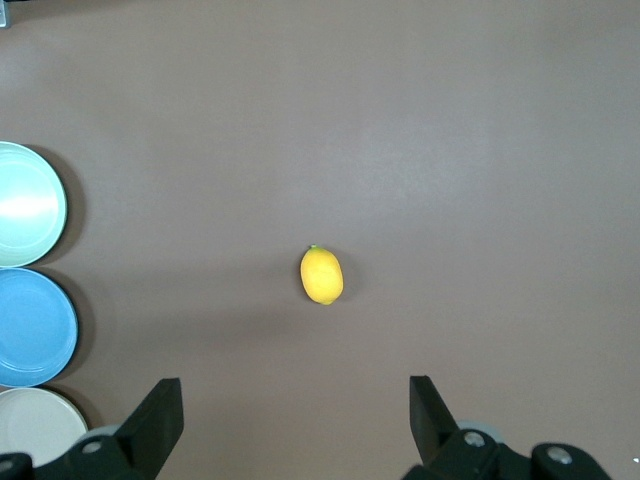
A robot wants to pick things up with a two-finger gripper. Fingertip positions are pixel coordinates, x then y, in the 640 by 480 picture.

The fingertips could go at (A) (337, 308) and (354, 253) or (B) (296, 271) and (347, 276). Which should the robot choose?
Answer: B

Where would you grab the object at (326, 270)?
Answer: [[296, 279], [347, 268]]

